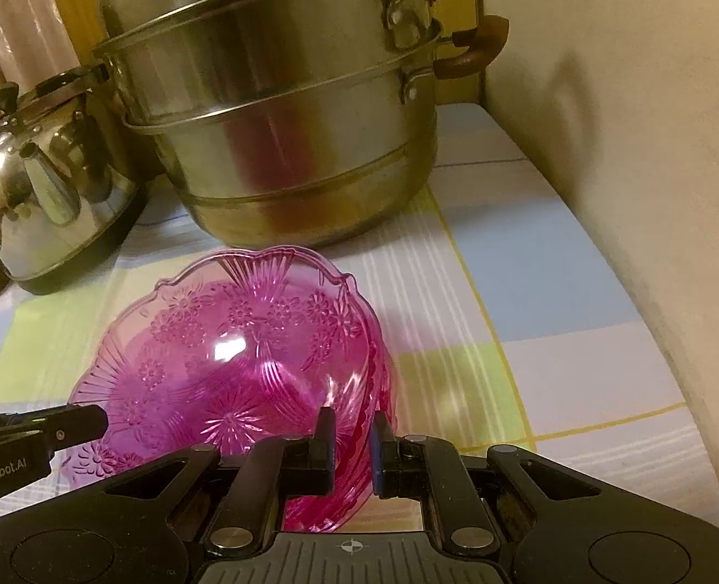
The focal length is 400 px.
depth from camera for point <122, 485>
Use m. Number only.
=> 0.066
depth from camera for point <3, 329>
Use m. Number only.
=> 0.364
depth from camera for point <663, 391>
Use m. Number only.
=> 0.209
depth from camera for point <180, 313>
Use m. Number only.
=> 0.210
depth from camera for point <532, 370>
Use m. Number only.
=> 0.240
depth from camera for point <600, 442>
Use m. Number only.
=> 0.199
